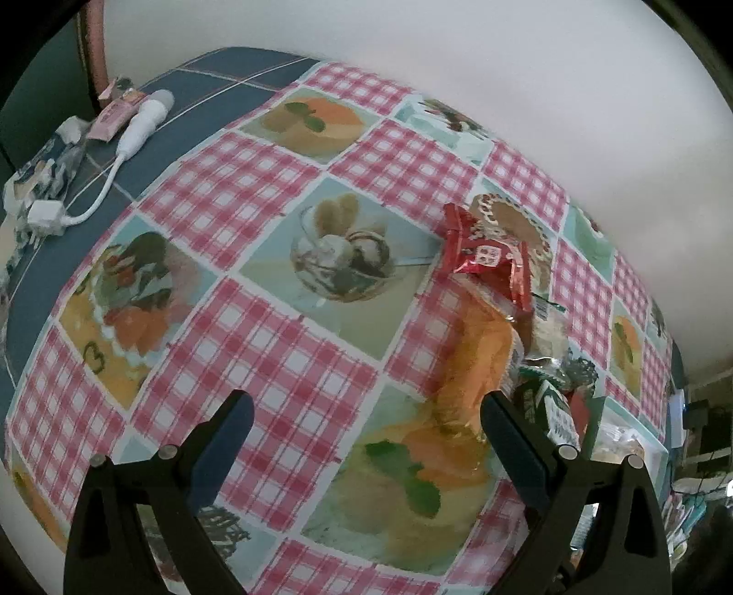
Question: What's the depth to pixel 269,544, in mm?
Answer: 120 mm

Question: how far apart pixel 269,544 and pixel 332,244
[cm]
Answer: 20.7 cm

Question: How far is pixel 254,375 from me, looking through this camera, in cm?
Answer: 15.5 cm

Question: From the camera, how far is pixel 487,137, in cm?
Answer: 27.2 cm

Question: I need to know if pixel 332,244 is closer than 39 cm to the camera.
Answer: Yes

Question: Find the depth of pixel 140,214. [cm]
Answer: 16.7 cm

